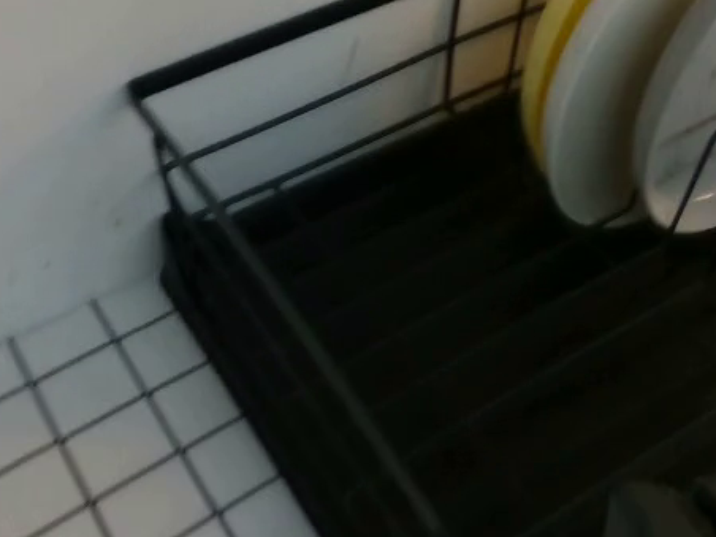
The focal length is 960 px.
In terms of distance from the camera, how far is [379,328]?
518 millimetres

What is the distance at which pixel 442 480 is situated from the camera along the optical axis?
458mm

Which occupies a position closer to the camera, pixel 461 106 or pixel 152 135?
pixel 152 135

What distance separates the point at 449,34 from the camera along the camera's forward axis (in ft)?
1.740

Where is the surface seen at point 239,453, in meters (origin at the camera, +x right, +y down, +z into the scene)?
(-0.059, 0.092, 0.473)

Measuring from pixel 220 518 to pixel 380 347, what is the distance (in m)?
0.124

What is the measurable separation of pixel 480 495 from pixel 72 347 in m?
0.225

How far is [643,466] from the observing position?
0.464 metres

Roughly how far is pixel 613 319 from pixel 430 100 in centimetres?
16.2

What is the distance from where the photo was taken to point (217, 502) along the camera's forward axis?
45.5cm

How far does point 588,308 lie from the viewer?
530 millimetres

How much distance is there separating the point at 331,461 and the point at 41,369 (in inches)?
6.55

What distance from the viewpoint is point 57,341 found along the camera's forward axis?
0.508 m

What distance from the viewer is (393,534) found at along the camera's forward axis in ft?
1.370

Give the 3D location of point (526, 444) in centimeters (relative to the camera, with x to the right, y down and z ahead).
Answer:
(8.2, 8.6, 47.3)

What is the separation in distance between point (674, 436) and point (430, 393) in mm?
118

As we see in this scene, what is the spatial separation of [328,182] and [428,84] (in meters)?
0.079

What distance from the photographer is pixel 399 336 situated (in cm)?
51.5

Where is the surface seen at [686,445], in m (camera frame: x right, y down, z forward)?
(0.158, 0.086, 0.472)
